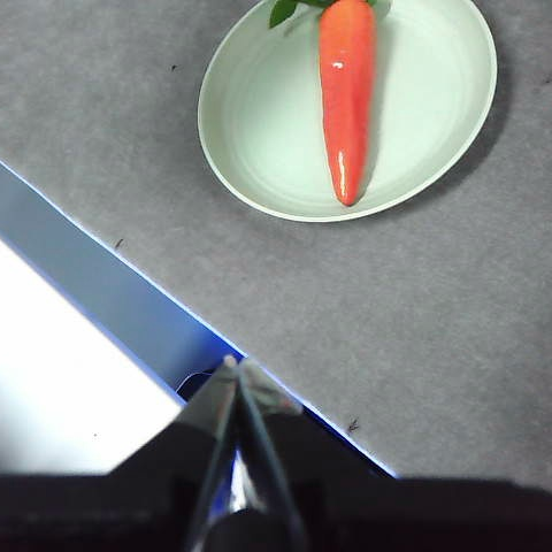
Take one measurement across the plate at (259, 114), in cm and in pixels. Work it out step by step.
Real span ≈ 19.5 cm
Edges: (198, 110), (488, 110)
Apparent span = 488 - 198 = 290 px
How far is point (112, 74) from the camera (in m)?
0.456
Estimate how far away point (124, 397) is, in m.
0.358
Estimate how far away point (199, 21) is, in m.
0.442
